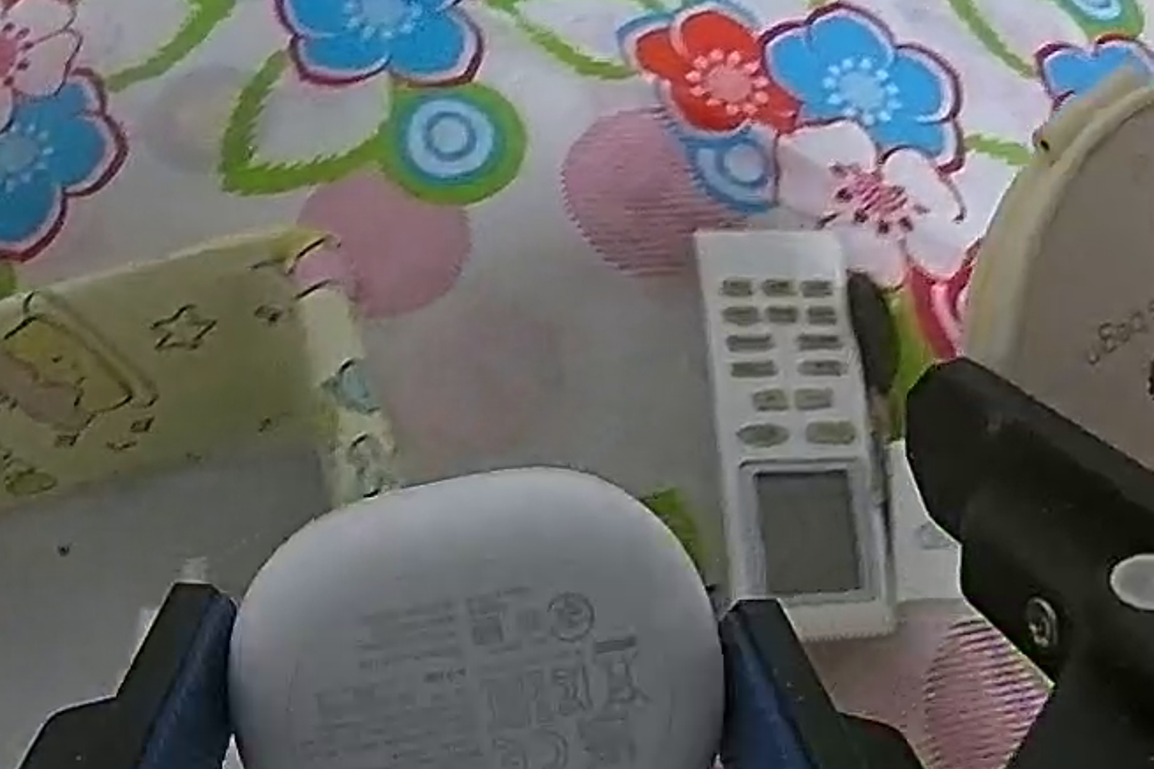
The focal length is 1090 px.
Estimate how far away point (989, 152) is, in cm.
34.9
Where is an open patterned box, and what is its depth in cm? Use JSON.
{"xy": [30, 373], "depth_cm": 22.8}
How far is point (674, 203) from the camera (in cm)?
34.0
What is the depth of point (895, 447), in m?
0.28
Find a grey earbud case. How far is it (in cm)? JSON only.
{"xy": [473, 679], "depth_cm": 10.4}
